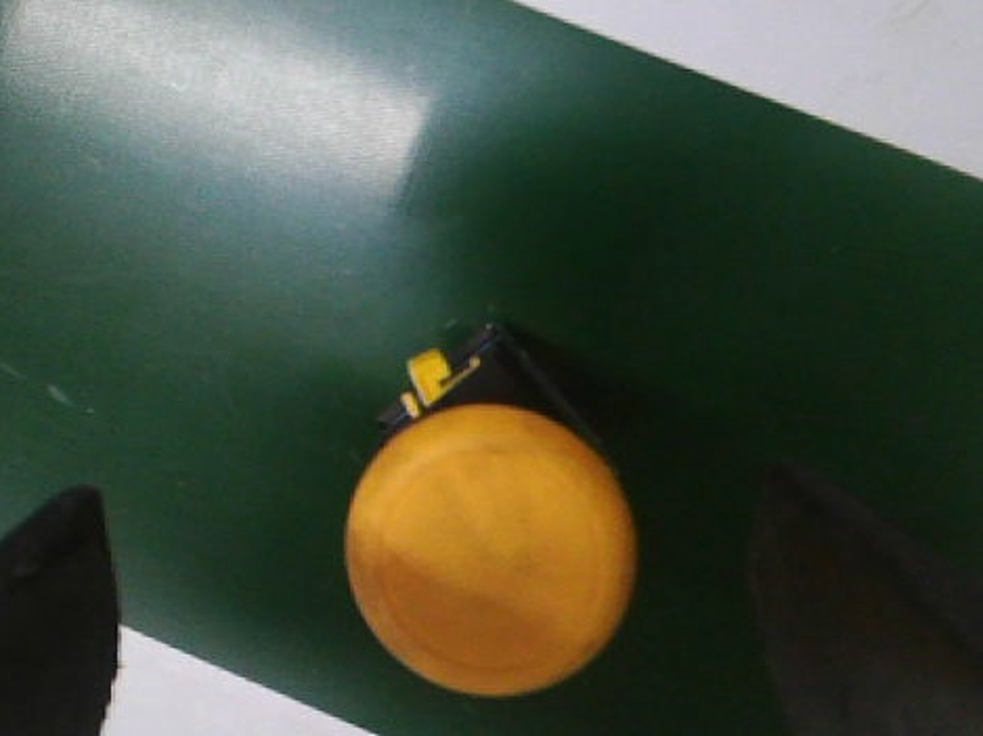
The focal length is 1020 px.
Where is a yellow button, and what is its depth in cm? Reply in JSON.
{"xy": [487, 525], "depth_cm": 13.3}
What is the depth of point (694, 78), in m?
0.20
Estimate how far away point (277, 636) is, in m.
0.21
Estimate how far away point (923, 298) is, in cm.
19.7
